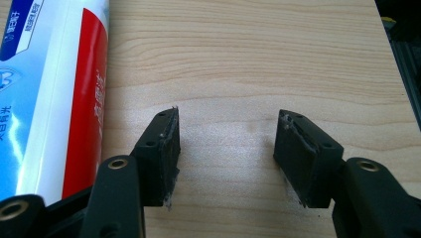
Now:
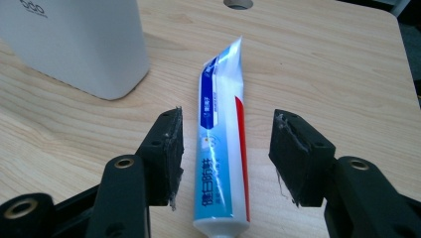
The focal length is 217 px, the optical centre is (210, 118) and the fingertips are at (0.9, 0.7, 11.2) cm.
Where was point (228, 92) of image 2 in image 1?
[69, 3]
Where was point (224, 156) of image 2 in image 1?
[28, 100]
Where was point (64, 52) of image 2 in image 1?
out of view
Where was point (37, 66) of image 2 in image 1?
out of view
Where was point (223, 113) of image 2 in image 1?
[46, 33]
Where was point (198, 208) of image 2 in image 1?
out of view
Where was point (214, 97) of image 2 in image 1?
[34, 10]
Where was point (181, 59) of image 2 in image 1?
out of view
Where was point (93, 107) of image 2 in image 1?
out of view
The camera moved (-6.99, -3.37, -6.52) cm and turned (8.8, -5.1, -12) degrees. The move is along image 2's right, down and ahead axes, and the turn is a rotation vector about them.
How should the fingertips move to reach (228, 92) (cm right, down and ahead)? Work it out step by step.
Match in image 1: (69, 3)
Lens distortion: small
Without the rotation = (69, 3) rotated by (-8.8, 5.1, 12) degrees = (124, 25)
Shift in x = 124 - 228 = -104 px
Pixels from centre = 124 - 210 = -86 px
Depth = (focal length · move right - pixels from centre · move ahead) / shift = (217 · (-6.99) - (-86) · (-6.52)) / (-104) = (-1516.83 - 560.72) / (-104) = -2077.55 / (-104) = 20.0 cm
Right of the camera = (x - centre x) · depth / focal length = (228 - 210) · 20.0 / 217 = 1.7 cm
Down from the camera = (y - centre y) · depth / focal length = (92 - 118) · 20.0 / 217 = -2.4 cm
Offset = (right, down, depth) - fingertips = (1.7, -2.4, 20.0) - (0.9, 0.7, 11.2) = (0.8, -3.1, 8.8) cm
Between the fingers? no
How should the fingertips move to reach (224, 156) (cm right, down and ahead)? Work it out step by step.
Match in image 1: (28, 100)
Lens distortion: small
Without the rotation = (28, 100) rotated by (-8.8, 5.1, 12) degrees = (64, 101)
Shift in x = 64 - 224 = -160 px
Pixels from centre = 64 - 210 = -146 px
Depth = (focal length · move right - pixels from centre · move ahead) / shift = (217 · (-6.99) - (-146) · (-6.52)) / (-160) = (-1516.83 - 951.92) / (-160) = -2468.75 / (-160) = 15.4 cm
Right of the camera = (x - centre x) · depth / focal length = (224 - 210) · 15.4 / 217 = 1.0 cm
Down from the camera = (y - centre y) · depth / focal length = (156 - 118) · 15.4 / 217 = 2.7 cm
Offset = (right, down, depth) - fingertips = (1.0, 2.7, 15.4) - (0.9, 0.7, 11.2) = (0.1, 2.0, 4.2) cm
Between the fingers? no
